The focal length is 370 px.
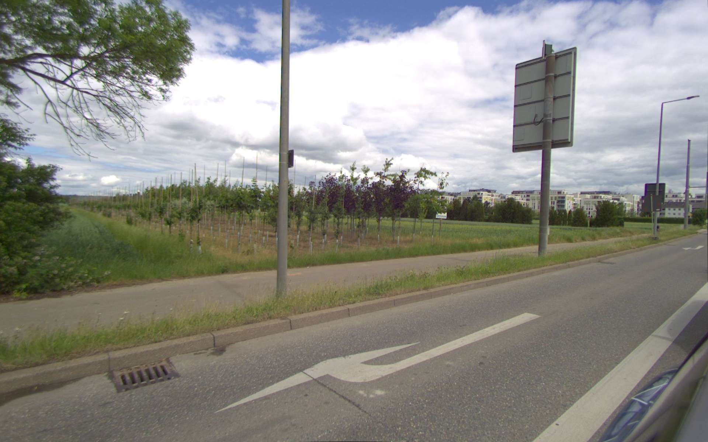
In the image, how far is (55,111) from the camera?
343 inches

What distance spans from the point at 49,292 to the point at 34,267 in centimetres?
96

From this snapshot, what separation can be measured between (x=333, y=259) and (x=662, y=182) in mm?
27740

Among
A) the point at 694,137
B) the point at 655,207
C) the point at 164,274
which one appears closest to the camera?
the point at 164,274

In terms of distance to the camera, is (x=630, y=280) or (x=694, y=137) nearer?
(x=630, y=280)

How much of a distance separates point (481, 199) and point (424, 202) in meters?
56.3

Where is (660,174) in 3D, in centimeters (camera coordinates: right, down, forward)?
(2351, -311, 2763)

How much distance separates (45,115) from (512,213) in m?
75.6

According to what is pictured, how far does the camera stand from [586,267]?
11.0 m

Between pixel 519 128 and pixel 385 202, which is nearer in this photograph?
pixel 519 128

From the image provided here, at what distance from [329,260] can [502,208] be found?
2675 inches

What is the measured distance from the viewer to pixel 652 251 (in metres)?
16.8

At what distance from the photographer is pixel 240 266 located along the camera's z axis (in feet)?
40.1

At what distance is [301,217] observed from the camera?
91.5 ft

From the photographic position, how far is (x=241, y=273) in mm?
11720

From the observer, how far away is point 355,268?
13185 mm

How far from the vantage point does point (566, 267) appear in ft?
35.8

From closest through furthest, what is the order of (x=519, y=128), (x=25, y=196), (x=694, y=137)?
(x=25, y=196) → (x=519, y=128) → (x=694, y=137)

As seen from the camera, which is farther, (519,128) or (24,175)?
(519,128)

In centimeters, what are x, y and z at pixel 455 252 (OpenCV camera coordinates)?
(584, 191, 2011)

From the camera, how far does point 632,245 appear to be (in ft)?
56.2

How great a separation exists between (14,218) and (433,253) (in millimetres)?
16234

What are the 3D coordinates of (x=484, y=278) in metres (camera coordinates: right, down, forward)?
(2.98, 1.31, 8.05)
